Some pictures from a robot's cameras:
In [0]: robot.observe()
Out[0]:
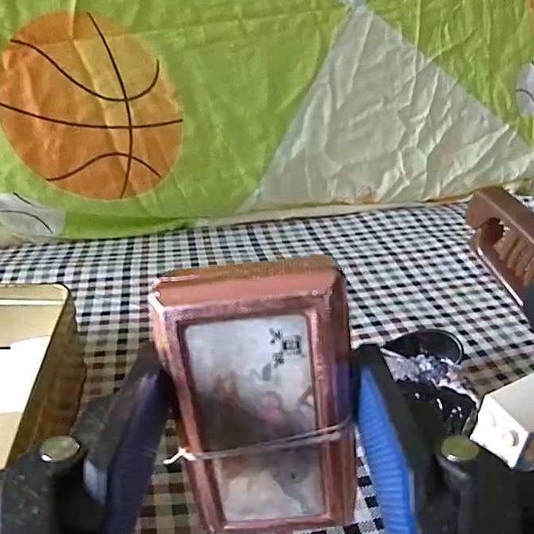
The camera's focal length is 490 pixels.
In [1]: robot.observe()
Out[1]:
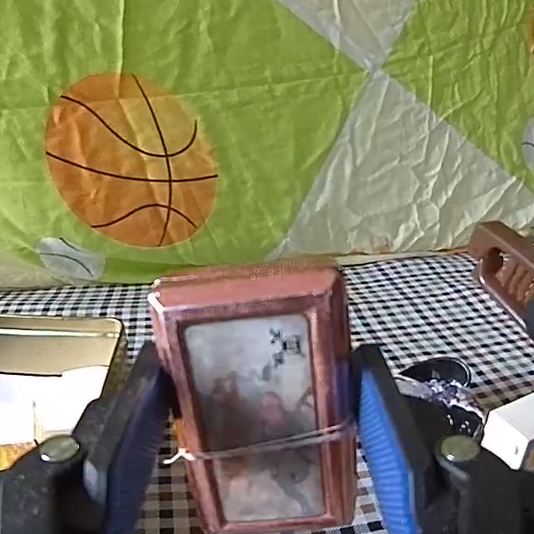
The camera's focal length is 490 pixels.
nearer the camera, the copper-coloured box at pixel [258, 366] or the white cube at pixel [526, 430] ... The copper-coloured box
